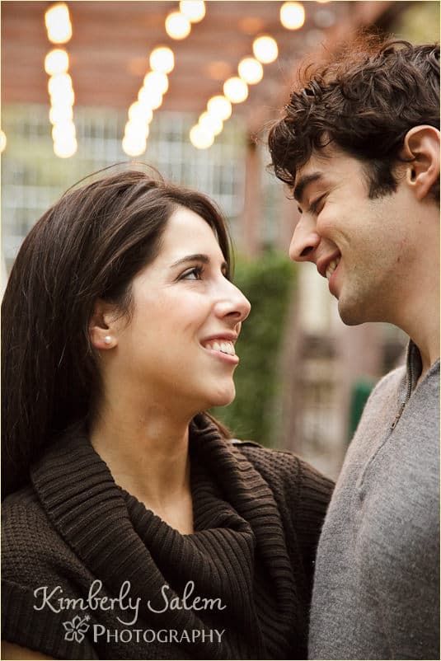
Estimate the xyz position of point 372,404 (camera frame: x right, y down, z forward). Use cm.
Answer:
(48, 23, 250)

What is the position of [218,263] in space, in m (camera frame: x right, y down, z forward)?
(-0.01, -0.21, 2.44)

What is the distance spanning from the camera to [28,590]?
197 cm

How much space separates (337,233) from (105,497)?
0.93 m

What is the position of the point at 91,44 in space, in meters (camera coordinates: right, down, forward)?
(-1.30, -2.90, 8.12)

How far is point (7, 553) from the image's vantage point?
200 cm

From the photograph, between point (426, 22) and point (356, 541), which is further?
point (426, 22)

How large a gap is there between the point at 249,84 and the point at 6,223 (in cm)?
1016

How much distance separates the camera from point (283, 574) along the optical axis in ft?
7.59

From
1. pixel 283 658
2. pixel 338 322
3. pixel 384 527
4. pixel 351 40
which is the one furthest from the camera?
pixel 338 322

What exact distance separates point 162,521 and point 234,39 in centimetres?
656

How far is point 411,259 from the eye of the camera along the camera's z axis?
2.01m

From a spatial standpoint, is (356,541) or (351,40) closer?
(356,541)

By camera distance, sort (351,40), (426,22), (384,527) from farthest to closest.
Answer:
(426,22), (351,40), (384,527)

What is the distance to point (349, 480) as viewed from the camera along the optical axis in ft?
7.26

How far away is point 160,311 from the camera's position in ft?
7.52

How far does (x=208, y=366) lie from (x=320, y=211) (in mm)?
536

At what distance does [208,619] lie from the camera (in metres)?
2.14

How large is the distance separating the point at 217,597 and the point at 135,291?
0.89 m

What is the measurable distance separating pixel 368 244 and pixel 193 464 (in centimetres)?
95

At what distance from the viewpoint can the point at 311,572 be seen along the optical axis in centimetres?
252

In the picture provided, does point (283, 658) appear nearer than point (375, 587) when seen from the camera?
No

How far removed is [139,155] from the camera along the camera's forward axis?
39.3 feet
